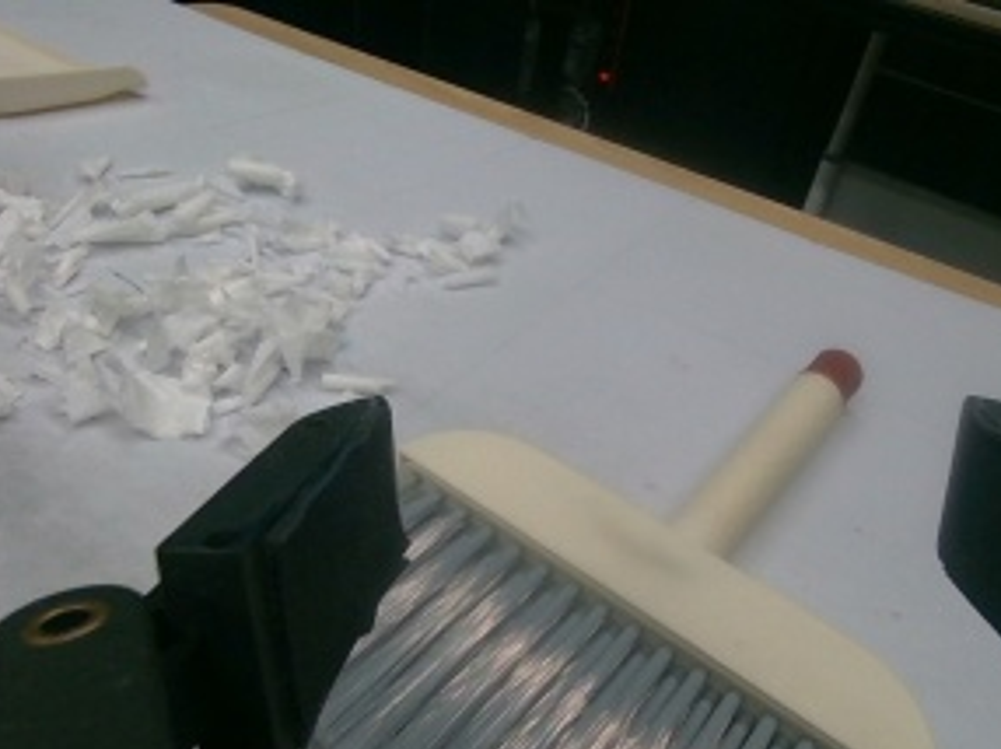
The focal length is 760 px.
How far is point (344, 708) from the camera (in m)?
0.159
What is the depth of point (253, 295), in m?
0.301
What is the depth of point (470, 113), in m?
0.576
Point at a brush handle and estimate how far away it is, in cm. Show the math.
Position in the image: (729, 502)
Edge pixels: (750, 431), (796, 469)
Span in pixels = sqrt((796 - 750)^2 + (469 - 431)^2) = 60 px
Actual span ≈ 2.1 cm
Depth = focal length * actual span / span in pixels = 760 * 2.1 / 60 = 26.6 cm
